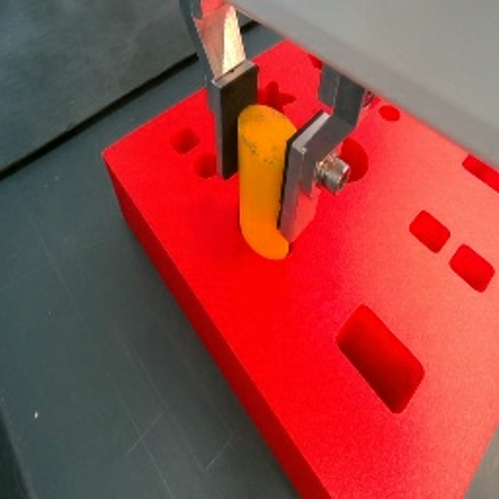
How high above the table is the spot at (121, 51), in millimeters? 29 mm
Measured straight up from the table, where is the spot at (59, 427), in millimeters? 0 mm
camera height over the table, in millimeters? 181 mm
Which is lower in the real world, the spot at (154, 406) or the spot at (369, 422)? The spot at (154, 406)
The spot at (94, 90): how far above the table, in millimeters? 17 mm
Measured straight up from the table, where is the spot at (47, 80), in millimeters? 33 mm
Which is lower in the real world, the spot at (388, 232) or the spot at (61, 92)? The spot at (61, 92)
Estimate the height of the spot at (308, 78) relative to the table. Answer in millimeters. 54 mm
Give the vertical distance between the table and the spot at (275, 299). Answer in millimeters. 48 mm
